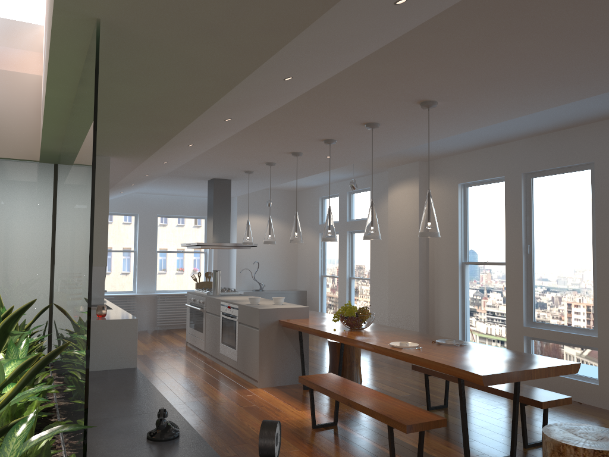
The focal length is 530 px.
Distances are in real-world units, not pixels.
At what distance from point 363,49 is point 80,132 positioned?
1.47 meters

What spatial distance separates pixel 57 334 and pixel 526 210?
15.7 feet

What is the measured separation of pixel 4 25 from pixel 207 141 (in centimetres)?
232

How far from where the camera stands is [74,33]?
2.11 meters

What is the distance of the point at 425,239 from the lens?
284 inches

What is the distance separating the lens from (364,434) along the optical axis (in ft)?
13.6

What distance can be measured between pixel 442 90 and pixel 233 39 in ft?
6.25

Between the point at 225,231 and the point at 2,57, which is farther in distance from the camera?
the point at 225,231

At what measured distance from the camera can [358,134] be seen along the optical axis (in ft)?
16.1

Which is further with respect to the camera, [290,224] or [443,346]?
[290,224]

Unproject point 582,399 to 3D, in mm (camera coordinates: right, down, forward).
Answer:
(2691, 1655, 5105)

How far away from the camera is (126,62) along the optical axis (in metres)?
2.42

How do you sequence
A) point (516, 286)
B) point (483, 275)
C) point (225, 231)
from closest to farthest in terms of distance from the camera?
point (516, 286) < point (483, 275) < point (225, 231)

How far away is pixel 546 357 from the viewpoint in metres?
3.65

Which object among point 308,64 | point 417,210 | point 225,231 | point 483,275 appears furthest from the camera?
point 225,231

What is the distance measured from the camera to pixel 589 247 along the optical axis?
5.18m

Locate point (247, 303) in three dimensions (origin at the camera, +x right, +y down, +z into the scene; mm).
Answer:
(-665, 881, 6175)

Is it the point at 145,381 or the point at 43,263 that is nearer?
the point at 145,381

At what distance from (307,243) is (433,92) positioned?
6.82m

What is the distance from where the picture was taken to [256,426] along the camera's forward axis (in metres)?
4.29

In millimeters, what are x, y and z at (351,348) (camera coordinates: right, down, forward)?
(520, 1325, 5801)

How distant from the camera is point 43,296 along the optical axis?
5.05 m

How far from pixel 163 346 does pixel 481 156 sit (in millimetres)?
5349
